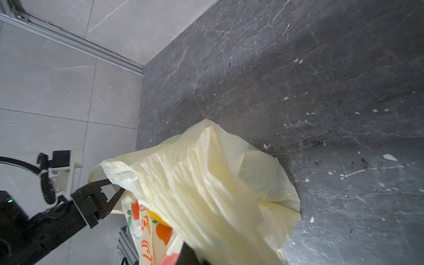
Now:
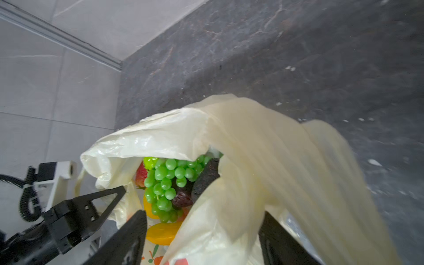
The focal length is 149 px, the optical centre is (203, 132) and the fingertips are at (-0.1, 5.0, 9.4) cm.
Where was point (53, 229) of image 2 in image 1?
[81, 207]
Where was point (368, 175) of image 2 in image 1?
[382, 172]
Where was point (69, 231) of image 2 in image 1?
[95, 209]
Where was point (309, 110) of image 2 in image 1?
[318, 103]
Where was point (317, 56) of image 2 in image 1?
[327, 45]
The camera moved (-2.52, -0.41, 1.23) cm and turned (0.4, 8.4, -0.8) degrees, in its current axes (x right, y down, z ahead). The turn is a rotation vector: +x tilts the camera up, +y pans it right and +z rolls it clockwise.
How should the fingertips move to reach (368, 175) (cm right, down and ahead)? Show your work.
In image 1: (382, 172)
Lens distortion: small
Without the rotation = (382, 172) rotated by (-0.4, -8.4, 0.8) degrees = (336, 169)
Shift in x = 336 - 368 = -32 px
Pixels from centre = 336 - 203 = 133 px
Depth = (focal length × move right - pixels from centre × move ahead) / shift = (149 × (-2.52) - 133 × 1.23) / (-32) = (-375.48 - 163.59) / (-32) = -539.07 / (-32) = 16.8 cm
Right of the camera ≈ 18.7 cm
Down from the camera ≈ 4.6 cm
From the fingertips = (right, down, depth) - fingertips = (18.7, 4.6, 16.8) - (-0.1, 5.0, 9.4) = (18.8, -0.4, 7.4) cm
Between the fingers? no
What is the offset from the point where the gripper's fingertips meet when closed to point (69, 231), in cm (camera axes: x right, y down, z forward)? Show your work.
In image 1: (95, 209)
Lens distortion: small, but non-square pixels can throw off triangulation
Depth ≈ 21.8 cm
Right of the camera ≈ -19.6 cm
Down from the camera ≈ 13.6 cm
From the fingertips = (right, down, depth) - fingertips = (-19.6, 13.6, 21.8) - (-0.1, 5.0, 9.4) = (-19.5, 8.6, 12.4) cm
Between the fingers? no
